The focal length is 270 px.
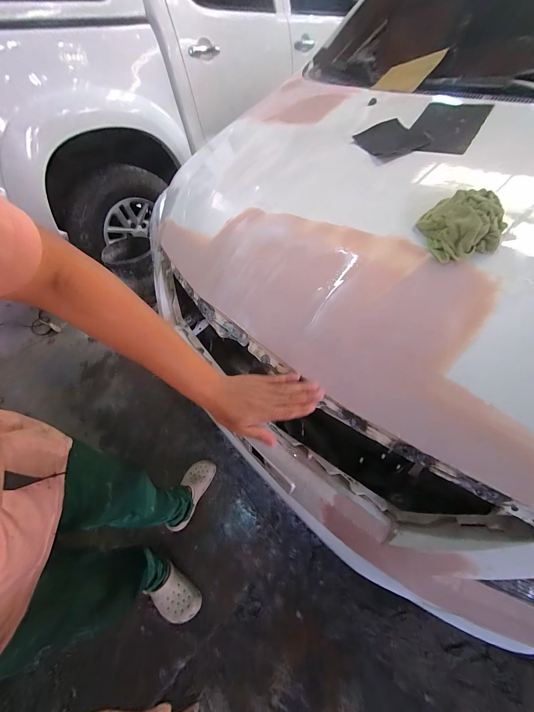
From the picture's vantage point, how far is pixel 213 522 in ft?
3.693

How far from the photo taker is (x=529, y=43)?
865 millimetres

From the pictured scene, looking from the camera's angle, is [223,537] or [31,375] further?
[31,375]

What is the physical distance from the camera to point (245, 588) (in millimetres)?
1003

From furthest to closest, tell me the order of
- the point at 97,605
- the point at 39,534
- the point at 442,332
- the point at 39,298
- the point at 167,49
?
the point at 167,49
the point at 97,605
the point at 39,534
the point at 442,332
the point at 39,298

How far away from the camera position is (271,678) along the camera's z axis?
0.840 m

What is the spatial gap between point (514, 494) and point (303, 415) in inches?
10.86

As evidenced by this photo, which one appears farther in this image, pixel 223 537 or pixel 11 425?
pixel 223 537

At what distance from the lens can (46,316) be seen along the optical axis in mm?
1981

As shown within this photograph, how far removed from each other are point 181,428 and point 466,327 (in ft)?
4.427

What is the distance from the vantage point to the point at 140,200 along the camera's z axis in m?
1.851

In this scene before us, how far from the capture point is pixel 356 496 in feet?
1.751

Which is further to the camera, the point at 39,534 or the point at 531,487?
the point at 39,534

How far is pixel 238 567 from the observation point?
104.1 centimetres

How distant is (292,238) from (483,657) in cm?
138.9

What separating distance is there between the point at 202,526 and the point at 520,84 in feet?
5.742

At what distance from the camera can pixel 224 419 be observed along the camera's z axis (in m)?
0.422

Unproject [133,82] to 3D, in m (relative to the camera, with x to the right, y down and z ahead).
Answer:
(-0.868, -1.776, 1.736)

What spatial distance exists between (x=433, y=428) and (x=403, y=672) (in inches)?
39.98

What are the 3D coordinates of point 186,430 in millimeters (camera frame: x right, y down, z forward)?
(-426, 395, 1419)

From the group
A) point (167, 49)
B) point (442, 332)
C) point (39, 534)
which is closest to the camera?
point (442, 332)

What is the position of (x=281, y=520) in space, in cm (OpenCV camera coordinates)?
(6.1, 68.6, 111.4)

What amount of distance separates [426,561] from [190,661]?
3.077 feet
